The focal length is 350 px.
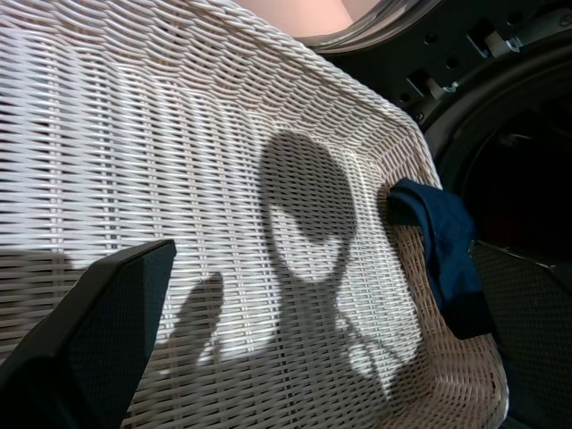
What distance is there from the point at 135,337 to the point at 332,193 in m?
0.28

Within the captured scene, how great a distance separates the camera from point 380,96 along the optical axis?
1.158ft

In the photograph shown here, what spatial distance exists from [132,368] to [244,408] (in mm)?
157

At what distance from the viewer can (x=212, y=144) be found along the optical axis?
0.849ft

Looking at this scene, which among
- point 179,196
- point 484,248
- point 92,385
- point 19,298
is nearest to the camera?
point 92,385

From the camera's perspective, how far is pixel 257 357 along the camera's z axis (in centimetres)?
23.4

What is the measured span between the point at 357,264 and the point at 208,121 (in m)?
0.19

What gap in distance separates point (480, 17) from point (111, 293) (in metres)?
0.35

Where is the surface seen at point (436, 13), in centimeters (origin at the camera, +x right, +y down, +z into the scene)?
(13.0, -17.6, 30.0)

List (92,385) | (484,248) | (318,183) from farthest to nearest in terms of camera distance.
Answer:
(318,183)
(484,248)
(92,385)

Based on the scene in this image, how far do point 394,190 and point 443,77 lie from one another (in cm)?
12.2

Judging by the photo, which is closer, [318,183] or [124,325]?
[124,325]

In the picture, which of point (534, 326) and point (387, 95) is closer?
point (534, 326)

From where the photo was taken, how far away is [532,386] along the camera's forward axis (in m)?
0.08

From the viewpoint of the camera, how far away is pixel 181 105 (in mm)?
249

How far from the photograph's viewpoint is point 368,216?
0.39m

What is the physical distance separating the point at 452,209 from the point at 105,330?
1.249 feet

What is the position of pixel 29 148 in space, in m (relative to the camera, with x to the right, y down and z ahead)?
(-0.129, -0.035, 0.175)

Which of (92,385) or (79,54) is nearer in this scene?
(92,385)

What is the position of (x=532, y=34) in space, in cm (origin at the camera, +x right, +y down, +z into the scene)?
(22.6, -16.9, 32.0)

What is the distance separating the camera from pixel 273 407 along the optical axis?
230mm

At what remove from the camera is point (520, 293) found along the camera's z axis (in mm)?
85

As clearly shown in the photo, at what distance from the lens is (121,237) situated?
0.19 meters
